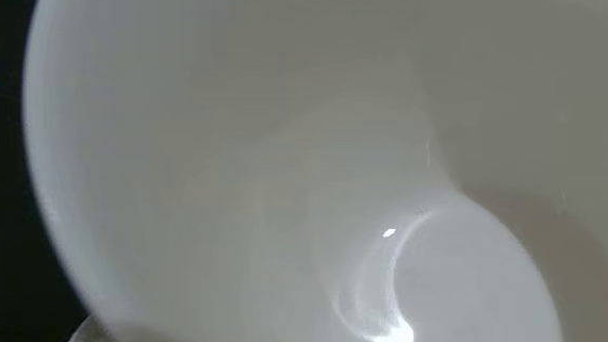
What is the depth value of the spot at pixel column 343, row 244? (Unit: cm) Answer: ~11.8 cm
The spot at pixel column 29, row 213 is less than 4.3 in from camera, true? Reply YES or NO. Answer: NO
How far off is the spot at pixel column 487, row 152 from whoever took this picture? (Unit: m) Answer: ~0.119 m
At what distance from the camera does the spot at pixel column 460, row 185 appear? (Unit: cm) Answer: ~12.6 cm
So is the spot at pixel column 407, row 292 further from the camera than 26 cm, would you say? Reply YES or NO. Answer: NO
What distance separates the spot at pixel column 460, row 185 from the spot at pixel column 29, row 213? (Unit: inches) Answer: ~4.1 in
